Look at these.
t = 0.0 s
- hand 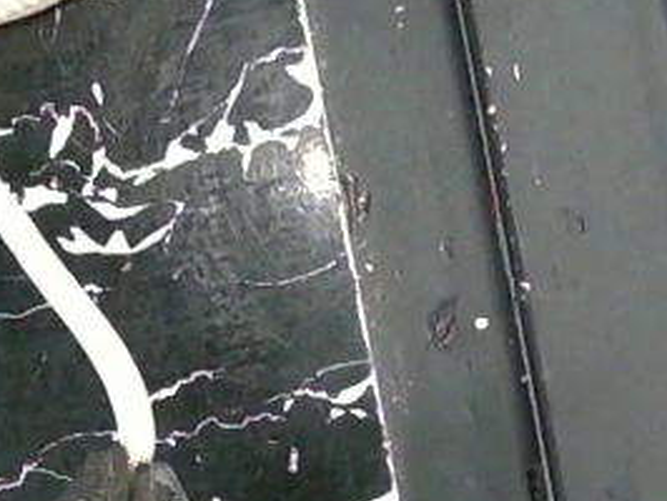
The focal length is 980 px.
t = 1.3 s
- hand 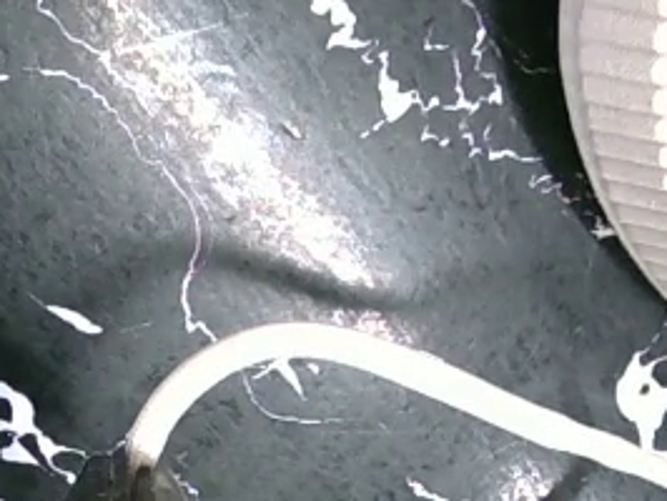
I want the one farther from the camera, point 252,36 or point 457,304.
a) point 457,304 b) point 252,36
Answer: a)
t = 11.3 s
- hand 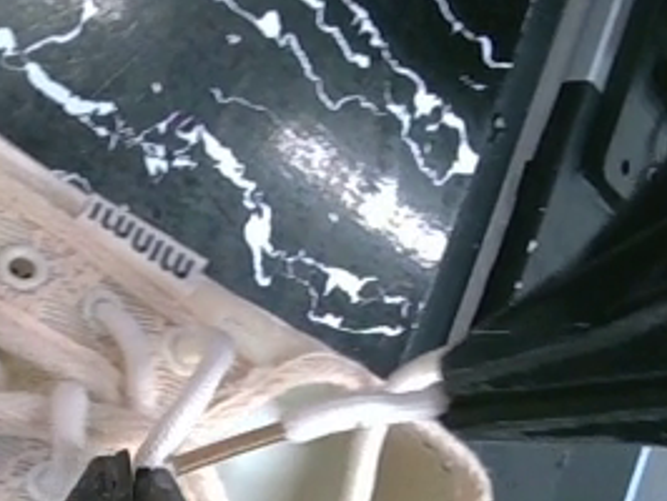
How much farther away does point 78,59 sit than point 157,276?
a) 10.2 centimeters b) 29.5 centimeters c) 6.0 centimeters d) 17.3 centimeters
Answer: c)
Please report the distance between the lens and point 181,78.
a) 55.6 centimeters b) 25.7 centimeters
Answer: b)
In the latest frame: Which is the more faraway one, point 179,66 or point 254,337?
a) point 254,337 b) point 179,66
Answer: b)
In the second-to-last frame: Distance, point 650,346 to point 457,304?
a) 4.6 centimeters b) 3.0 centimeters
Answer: a)
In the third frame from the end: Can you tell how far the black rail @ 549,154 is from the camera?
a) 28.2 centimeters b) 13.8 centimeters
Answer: a)
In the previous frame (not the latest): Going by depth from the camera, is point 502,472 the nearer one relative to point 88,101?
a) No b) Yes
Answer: a)
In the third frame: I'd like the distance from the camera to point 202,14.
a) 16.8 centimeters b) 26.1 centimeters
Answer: b)
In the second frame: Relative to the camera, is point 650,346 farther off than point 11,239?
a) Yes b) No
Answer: a)
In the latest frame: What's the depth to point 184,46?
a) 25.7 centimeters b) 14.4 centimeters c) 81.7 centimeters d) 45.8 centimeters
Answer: a)
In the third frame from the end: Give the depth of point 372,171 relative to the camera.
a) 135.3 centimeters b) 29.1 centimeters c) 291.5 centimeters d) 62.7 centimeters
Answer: b)
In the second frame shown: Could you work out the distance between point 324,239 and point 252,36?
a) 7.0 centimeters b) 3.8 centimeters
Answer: b)
